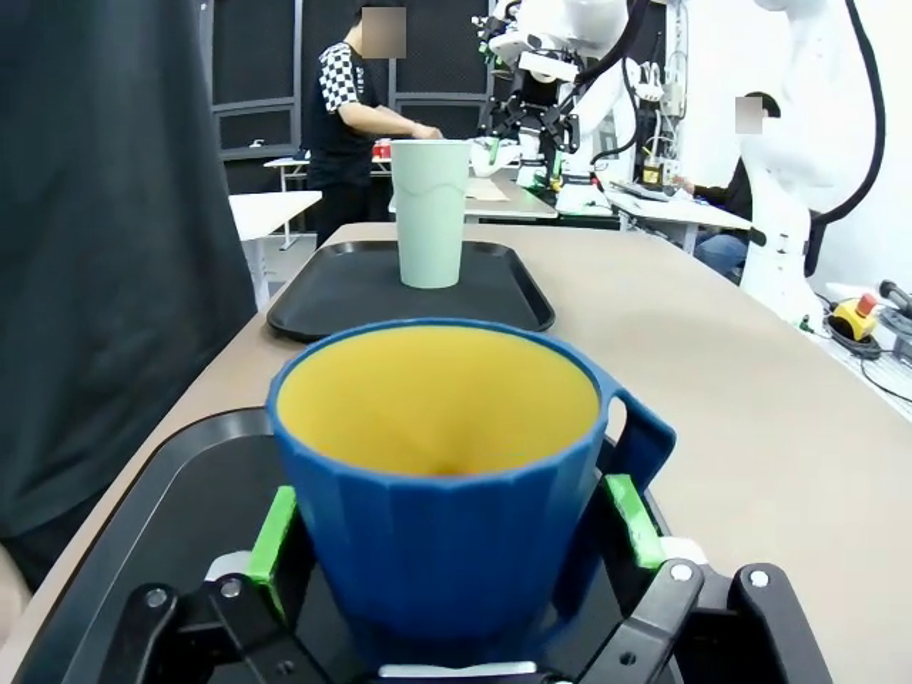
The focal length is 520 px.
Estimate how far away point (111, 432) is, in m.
0.30
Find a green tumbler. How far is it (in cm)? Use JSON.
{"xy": [429, 167], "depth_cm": 50.1}
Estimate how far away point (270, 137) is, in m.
4.25
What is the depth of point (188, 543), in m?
0.21
